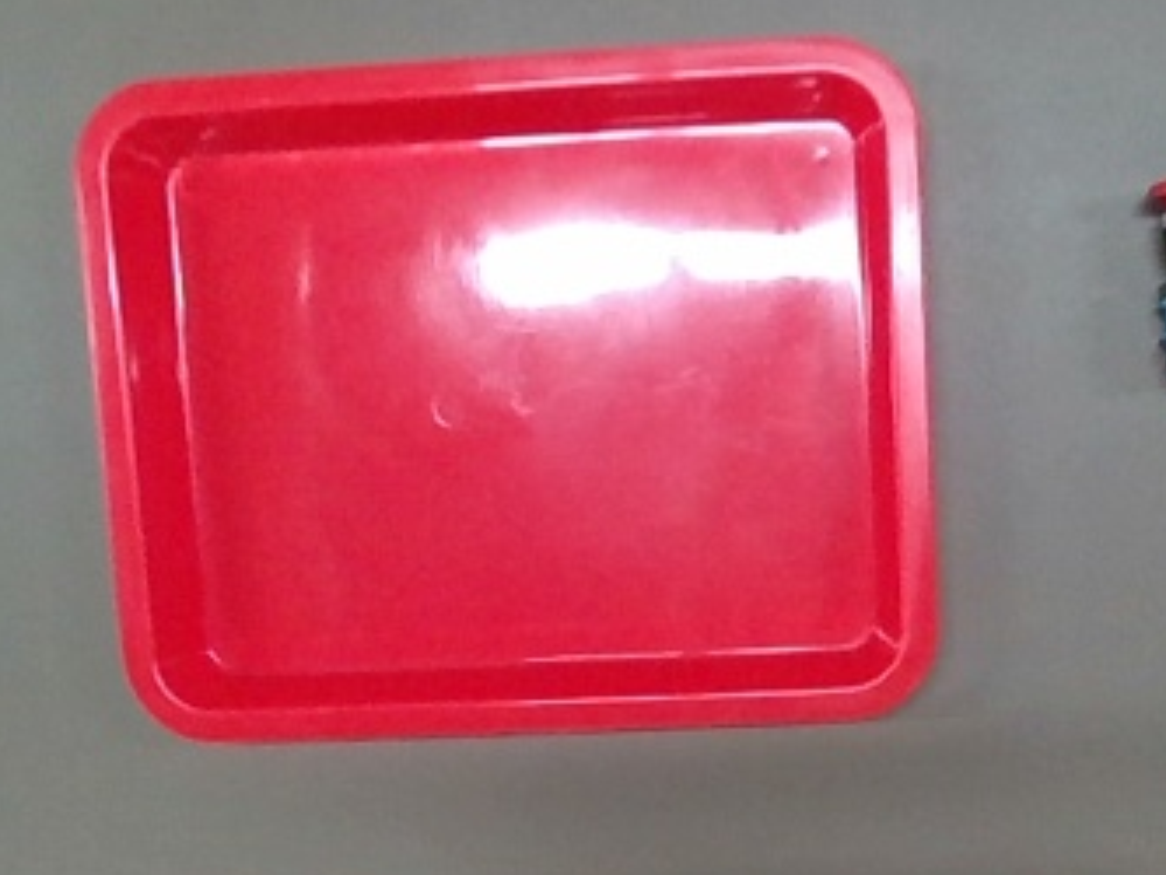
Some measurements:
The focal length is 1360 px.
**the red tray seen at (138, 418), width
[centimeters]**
32.9 centimeters.

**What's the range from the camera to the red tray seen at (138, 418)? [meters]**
0.543 meters.

